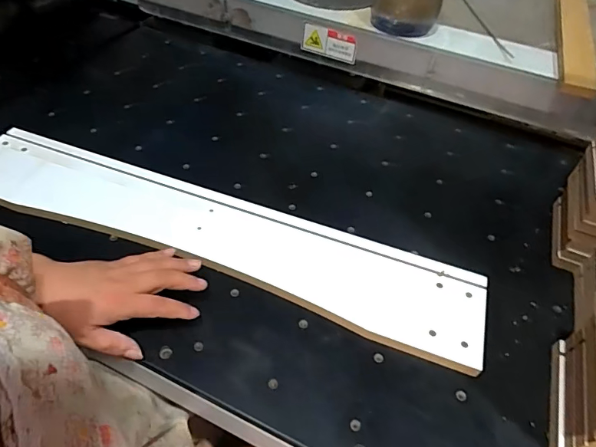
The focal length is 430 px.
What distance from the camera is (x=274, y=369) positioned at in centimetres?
41.9

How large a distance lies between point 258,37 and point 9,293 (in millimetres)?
668

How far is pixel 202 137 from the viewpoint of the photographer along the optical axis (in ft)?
2.18

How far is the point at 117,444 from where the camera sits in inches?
9.70

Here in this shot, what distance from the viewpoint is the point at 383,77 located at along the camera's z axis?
2.429ft

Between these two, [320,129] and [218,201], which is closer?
[218,201]

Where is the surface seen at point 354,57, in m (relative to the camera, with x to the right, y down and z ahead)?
(0.097, -0.286, 0.746)

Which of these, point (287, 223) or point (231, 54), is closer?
point (287, 223)

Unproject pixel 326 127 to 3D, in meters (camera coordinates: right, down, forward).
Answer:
(0.045, -0.155, 0.699)

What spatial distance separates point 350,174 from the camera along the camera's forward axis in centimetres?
62.7

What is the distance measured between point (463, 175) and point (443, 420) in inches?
14.47

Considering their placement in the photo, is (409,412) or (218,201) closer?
(409,412)

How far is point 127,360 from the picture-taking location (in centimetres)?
41.8

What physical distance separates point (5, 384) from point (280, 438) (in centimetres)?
24.3

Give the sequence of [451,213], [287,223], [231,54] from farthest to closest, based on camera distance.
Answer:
[231,54] > [451,213] > [287,223]

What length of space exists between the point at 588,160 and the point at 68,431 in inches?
23.35

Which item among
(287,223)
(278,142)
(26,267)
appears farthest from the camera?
(278,142)

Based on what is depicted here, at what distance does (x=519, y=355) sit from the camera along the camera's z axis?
1.485ft

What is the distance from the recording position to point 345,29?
2.373ft

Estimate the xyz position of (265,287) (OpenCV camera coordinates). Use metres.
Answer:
(-0.037, 0.071, 0.472)

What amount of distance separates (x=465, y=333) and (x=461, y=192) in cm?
24.1

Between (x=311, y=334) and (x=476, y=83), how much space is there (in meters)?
0.49

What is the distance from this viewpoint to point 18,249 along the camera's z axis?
29.0 cm
